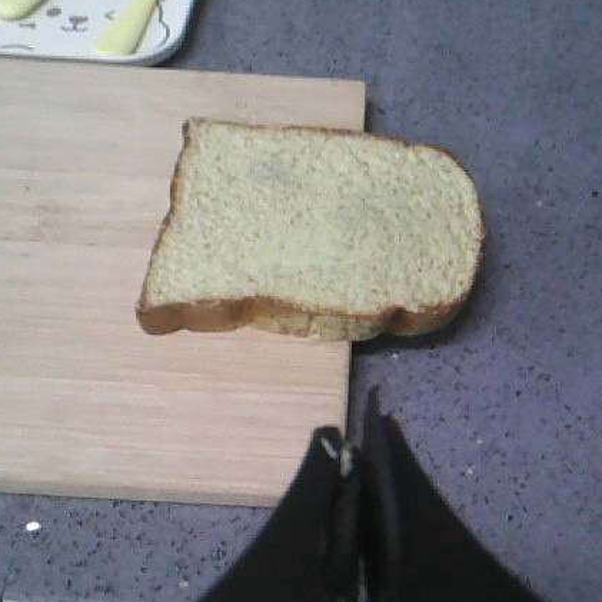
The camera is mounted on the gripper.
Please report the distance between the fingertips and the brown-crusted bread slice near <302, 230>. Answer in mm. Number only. 197
